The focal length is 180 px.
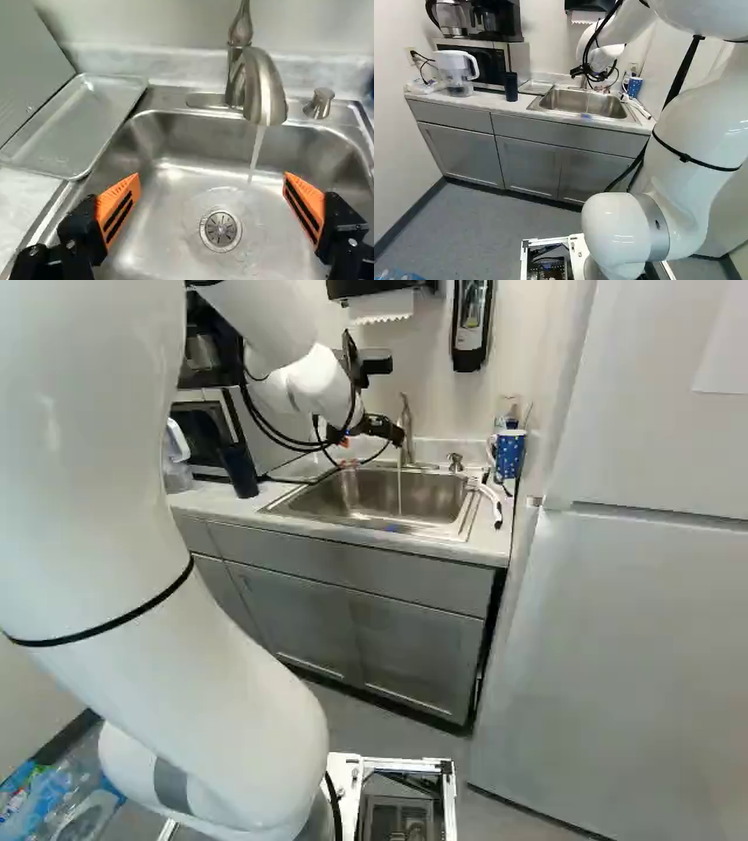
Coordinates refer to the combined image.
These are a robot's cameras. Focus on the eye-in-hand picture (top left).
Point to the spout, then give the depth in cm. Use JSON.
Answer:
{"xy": [264, 94], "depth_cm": 19.6}

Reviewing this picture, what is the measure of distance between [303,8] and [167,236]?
2.051 feet

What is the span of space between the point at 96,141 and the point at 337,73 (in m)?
0.592

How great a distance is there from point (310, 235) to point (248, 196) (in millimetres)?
411

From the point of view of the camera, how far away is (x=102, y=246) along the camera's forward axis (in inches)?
5.10

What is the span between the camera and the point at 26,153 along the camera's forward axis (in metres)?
0.446

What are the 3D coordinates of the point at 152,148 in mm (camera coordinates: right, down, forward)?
(-101, 24, 551)

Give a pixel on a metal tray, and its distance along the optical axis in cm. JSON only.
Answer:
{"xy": [75, 128], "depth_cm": 48.1}

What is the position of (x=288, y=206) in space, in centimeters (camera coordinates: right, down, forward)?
(27.8, 18.5, 47.2)

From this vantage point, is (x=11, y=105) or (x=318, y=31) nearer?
(x=318, y=31)

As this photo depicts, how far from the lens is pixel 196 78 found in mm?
517

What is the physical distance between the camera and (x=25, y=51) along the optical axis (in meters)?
0.454

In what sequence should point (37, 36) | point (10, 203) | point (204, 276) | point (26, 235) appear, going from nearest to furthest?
point (26, 235)
point (10, 203)
point (204, 276)
point (37, 36)

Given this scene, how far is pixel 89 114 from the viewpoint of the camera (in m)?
0.507

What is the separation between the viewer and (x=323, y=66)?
39.3 centimetres

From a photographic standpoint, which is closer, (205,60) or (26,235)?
(26,235)

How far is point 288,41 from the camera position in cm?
39.9

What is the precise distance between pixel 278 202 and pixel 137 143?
16.55 inches

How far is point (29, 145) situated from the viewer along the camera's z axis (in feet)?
1.516
